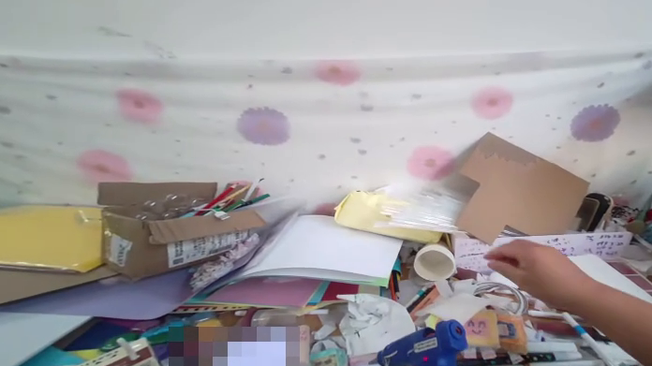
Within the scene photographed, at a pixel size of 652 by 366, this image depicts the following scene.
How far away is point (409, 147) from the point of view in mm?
548

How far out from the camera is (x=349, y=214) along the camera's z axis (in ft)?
1.69

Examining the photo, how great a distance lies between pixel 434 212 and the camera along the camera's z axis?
1.570 ft

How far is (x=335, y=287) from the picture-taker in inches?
19.38

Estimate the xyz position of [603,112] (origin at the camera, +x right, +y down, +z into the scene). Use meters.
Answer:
(0.498, -0.179, 0.418)

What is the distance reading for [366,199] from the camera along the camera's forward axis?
0.51 meters

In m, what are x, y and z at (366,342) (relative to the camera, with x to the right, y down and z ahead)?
(0.047, 0.255, 0.347)

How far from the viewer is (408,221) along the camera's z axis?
1.515ft

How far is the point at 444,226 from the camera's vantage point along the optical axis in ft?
1.48

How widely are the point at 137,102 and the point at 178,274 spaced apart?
40.4cm

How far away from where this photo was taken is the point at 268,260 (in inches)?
18.64

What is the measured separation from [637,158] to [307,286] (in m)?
0.70

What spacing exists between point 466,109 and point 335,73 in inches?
9.38

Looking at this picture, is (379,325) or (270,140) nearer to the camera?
(379,325)

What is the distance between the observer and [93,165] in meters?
0.74

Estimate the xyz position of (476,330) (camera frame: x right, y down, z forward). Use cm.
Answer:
(16.7, 22.8, 29.5)

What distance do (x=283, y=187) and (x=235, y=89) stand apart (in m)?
0.24

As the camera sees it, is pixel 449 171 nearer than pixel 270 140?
Yes

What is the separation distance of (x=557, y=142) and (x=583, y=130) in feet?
0.18

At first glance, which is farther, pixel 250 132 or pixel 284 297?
pixel 250 132

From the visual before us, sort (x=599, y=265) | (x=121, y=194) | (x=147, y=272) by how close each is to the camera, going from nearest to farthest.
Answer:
(x=599, y=265) → (x=147, y=272) → (x=121, y=194)

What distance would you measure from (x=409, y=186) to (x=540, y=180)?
25.5cm

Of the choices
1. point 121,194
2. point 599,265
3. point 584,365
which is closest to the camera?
point 584,365
